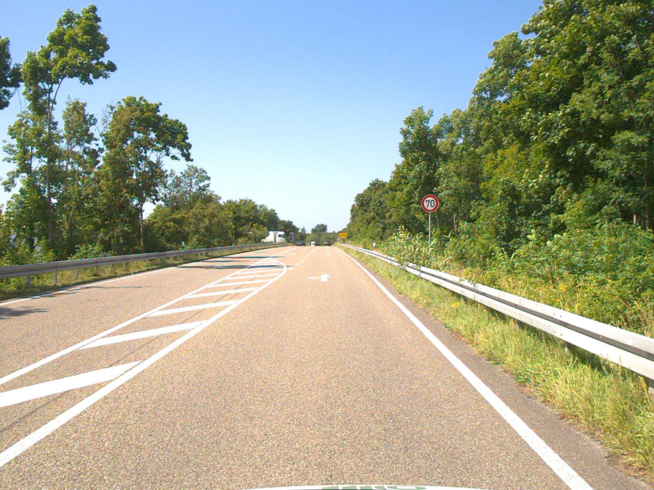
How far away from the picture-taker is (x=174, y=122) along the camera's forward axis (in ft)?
177

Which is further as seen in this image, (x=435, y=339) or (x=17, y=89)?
(x=17, y=89)

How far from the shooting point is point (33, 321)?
493 inches

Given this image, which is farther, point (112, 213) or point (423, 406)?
point (112, 213)

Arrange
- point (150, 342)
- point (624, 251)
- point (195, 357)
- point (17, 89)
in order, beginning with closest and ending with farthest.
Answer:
point (195, 357), point (150, 342), point (624, 251), point (17, 89)

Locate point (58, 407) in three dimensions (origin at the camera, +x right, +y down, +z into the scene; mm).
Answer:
(-2428, 1401, 6018)

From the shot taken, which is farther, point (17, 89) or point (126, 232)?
point (126, 232)

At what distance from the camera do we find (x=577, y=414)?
5.75 meters

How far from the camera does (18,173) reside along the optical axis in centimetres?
4611

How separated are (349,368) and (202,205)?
71.4 metres

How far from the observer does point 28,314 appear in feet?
44.4

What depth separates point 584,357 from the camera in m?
7.16

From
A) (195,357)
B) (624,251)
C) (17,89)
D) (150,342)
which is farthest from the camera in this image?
(17,89)

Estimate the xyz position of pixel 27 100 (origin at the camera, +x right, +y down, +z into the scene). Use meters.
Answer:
(-17.74, -8.19, 39.44)

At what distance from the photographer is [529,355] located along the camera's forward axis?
308 inches

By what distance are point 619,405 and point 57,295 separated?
54.2ft

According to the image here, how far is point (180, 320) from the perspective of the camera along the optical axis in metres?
12.5

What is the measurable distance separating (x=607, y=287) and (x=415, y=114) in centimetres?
3096

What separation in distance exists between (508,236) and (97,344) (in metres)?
16.5

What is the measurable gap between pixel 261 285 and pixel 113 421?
16.7 metres

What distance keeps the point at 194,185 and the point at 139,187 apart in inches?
1300

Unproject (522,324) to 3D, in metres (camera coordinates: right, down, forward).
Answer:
(2.74, 1.06, 9.17)

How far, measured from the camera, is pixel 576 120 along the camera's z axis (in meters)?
20.9
